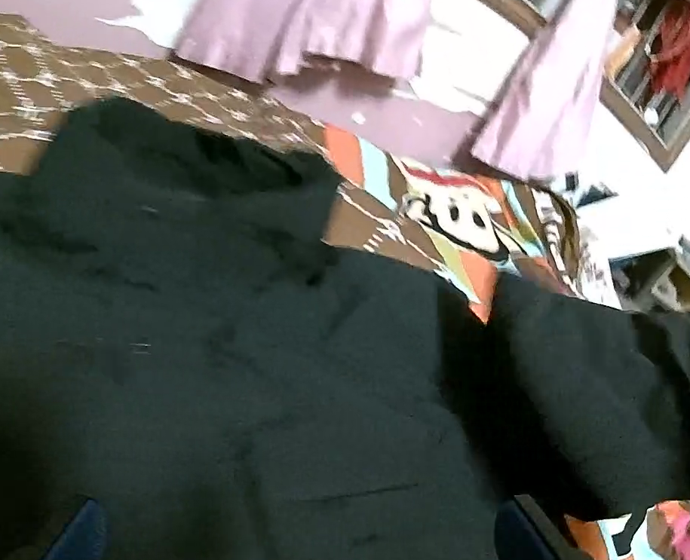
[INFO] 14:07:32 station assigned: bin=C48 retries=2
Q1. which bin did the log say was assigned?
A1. The log says bin C48.

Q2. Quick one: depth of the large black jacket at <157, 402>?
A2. about 20.8 cm

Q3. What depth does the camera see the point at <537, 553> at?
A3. about 7.9 cm

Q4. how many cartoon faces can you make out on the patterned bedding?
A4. There's one cartoon face visible.

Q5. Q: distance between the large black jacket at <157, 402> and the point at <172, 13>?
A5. about 88.6 cm

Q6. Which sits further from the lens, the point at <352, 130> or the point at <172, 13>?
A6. the point at <352, 130>

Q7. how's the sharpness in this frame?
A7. Soft and a bit blurry.

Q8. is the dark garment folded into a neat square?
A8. No, it's spread out flat with a sleeve out to the side.

